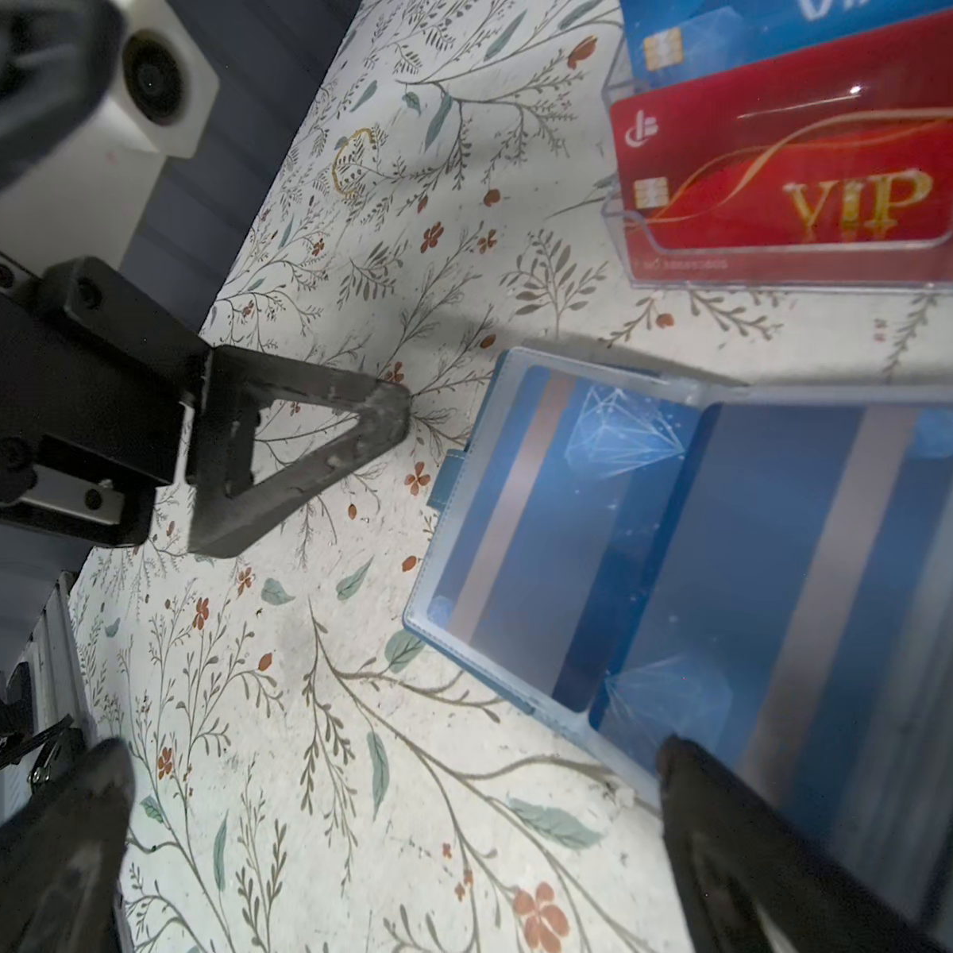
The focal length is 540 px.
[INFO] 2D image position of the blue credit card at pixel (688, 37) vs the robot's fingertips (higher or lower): higher
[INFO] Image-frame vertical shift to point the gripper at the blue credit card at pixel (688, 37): up
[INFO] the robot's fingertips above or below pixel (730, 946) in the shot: above
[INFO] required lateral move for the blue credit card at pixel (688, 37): right
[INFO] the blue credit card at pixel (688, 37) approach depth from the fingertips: 12 cm
